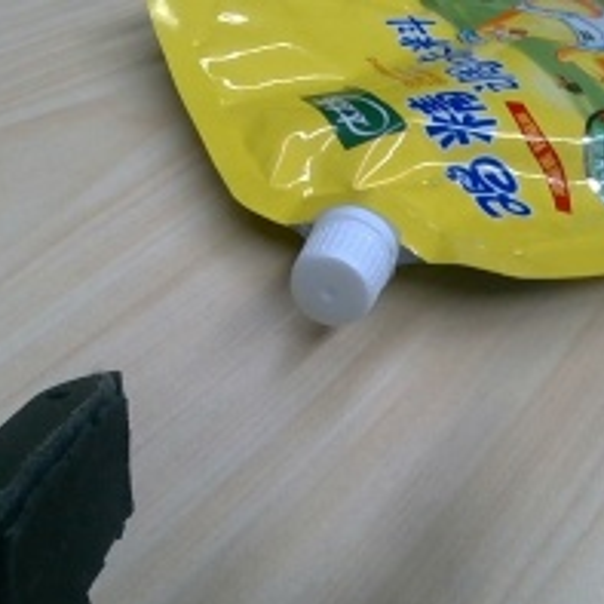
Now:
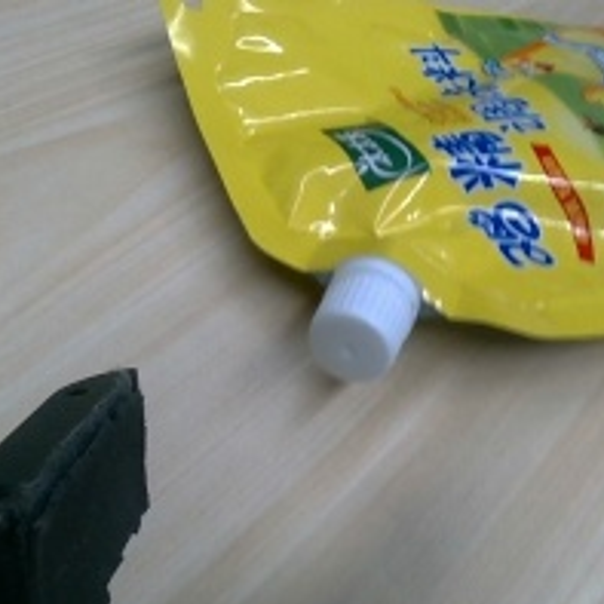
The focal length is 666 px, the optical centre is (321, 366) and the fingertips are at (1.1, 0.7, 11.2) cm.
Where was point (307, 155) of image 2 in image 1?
[287, 120]
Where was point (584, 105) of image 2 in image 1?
[557, 66]
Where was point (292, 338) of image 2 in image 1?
[278, 293]
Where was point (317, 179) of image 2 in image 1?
[298, 141]
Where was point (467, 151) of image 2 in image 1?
[443, 110]
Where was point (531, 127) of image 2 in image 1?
[505, 86]
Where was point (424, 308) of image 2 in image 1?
[403, 253]
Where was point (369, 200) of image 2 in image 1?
[348, 158]
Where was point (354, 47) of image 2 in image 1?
[331, 20]
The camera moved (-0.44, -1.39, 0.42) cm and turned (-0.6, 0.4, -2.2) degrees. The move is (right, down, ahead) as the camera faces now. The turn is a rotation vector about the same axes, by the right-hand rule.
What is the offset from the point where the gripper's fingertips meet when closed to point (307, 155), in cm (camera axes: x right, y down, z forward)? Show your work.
Match in image 1: (287, 120)
Lens distortion: small
With the camera's turn undone = (287, 120) rotated by (0.6, -0.4, 2.2) degrees = (292, 111)
Disparity in y = 111 − 155 = -44 px
Pixels from centre = 111 − 366 = -255 px
Depth = (focal length × move down − pixels from centre × move ahead) ÷ disparity = (666 × (-1.39) − (-255) × 0.42) ÷ (-44) = (-925.74 − (-107.1)) ÷ (-44) = -818.64 ÷ (-44) = 18.6 cm
Right of the camera = (x − centre x) × depth ÷ focal length = (307 − 321) × 18.6 ÷ 666 = -0.4 cm
Down from the camera = (y − centre y) × depth ÷ focal length = (155 − 366) × 18.6 ÷ 666 = -5.9 cm
Offset = (right, down, depth) − fingertips = (-0.4, -5.9, 18.6) − (1.1, 0.7, 11.2) = (-1.5, -6.6, 7.4) cm
Is that point where the fingertips would close? no
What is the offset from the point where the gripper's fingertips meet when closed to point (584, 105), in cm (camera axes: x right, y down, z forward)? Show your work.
Match in image 1: (557, 66)
Lens distortion: small
With the camera's turn undone = (557, 66) rotated by (0.6, -0.4, 2.2) degrees = (564, 68)
Disparity in y = 68 − 105 = -37 px
Pixels from centre = 68 − 366 = -298 px
Depth = (focal length × move down − pixels from centre × move ahead) ÷ disparity = (666 × (-1.39) − (-298) × 0.42) ÷ (-37) = (-925.74 − (-125.16)) ÷ (-37) = -800.58 ÷ (-37) = 21.6 cm
Right of the camera = (x − centre x) × depth ÷ focal length = (584 − 321) × 21.6 ÷ 666 = 8.5 cm
Down from the camera = (y − centre y) × depth ÷ focal length = (105 − 366) × 21.6 ÷ 666 = -8.5 cm
Offset = (right, down, depth) − fingertips = (8.5, -8.5, 21.6) − (1.1, 0.7, 11.2) = (7.4, -9.2, 10.4) cm
Is that point where the fingertips would close? no
